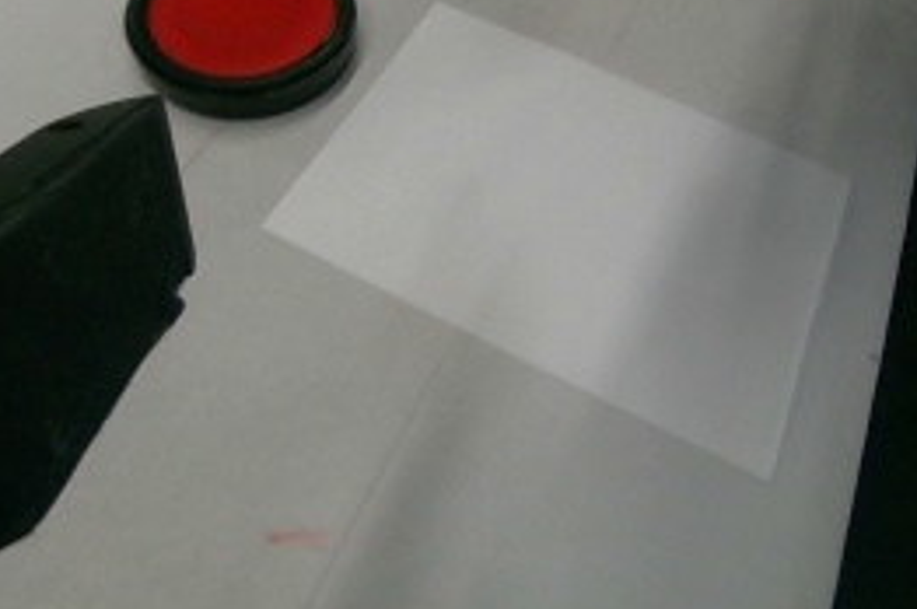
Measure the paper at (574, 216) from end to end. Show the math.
Actual size: about 14.7 cm
Edge pixels: (355, 109), (805, 329)
Size in the image = sqrt((805 - 355)^2 + (329 - 109)^2) = 501 px
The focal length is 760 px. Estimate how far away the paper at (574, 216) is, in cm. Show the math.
Depth = focal length * actual size / size in the image = 760 * 14.7 / 501 = 22.3 cm
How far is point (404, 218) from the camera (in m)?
0.216
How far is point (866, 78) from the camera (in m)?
0.272
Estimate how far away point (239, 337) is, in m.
0.192
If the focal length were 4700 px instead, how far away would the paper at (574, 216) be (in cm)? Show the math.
Depth = focal length * actual size / size in the image = 4700 * 14.7 / 501 = 137.9 cm
